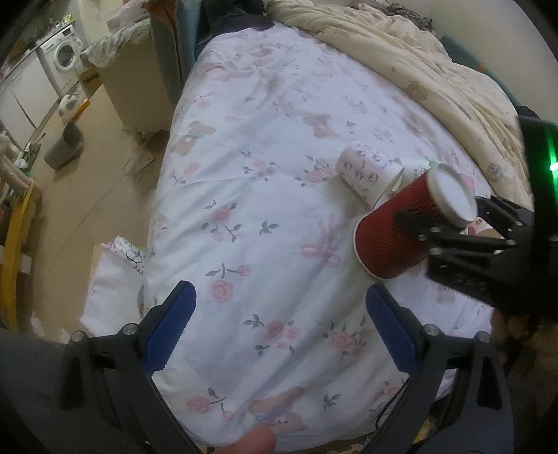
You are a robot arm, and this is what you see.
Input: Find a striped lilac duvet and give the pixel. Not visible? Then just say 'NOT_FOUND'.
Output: NOT_FOUND
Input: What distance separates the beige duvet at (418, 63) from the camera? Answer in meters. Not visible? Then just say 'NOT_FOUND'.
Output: 0.383 metres
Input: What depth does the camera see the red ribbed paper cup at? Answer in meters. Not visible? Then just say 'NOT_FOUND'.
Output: 0.171 metres
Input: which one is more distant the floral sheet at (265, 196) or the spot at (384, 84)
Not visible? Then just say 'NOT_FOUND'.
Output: The spot at (384, 84)
